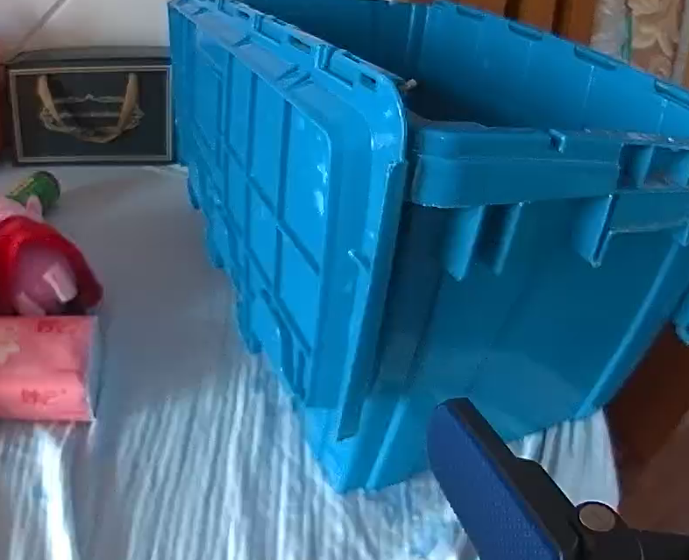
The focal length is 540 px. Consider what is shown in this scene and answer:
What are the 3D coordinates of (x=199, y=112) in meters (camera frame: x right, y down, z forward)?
(-0.126, -0.150, 0.454)

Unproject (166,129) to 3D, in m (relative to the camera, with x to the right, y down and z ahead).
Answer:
(-0.269, -0.233, 0.775)

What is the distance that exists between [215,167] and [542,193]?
27.3 centimetres

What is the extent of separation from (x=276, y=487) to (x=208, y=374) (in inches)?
5.15

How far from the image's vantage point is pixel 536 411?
420 millimetres

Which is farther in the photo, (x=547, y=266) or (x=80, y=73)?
(x=80, y=73)

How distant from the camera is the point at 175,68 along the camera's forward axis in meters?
0.554

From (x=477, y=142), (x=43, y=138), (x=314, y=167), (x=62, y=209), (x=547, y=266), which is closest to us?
(x=477, y=142)

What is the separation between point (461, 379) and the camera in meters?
0.329

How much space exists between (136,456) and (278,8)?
1.897 ft

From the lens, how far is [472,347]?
30.8 cm

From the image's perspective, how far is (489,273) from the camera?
0.268 m

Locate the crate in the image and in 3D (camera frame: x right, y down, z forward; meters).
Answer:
[550,310], at (0.130, 0.020, 0.322)

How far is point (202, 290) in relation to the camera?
562mm

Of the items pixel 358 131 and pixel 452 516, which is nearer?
pixel 358 131

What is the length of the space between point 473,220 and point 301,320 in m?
0.109

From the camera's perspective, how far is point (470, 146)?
19.9 cm

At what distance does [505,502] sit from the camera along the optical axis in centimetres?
8.6
